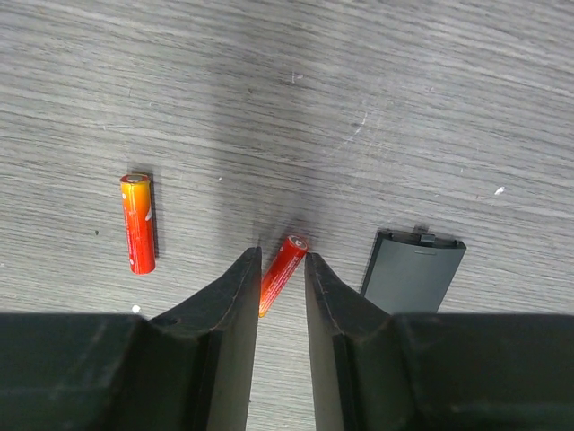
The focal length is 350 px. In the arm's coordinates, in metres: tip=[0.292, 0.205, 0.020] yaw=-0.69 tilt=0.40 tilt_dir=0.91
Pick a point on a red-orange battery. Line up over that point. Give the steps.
Red-orange battery: at (136, 189)
Going straight down, the gripper lands at: (281, 257)
Error right in the image: about -0.054 m
Error up in the image: about 0.034 m
Image right, in the arm's axes = (cos(yaw), sin(yaw)) = (cos(-0.69), sin(-0.69)) = (0.771, -0.637)
Image up, in the arm's axes = (-sin(yaw), cos(yaw)) = (0.637, 0.771)
Move = error right * image right + error up * image up = -0.054 * (0.771, -0.637) + 0.034 * (0.637, 0.771) = (-0.020, 0.061) m
New position = tip + move = (0.292, 0.205) + (-0.020, 0.061) = (0.272, 0.266) m
Distance to move = sqrt((-0.020)^2 + 0.061^2) = 0.064 m
Lined up already (within 0.02 m)? 0.064 >= 0.02, so no
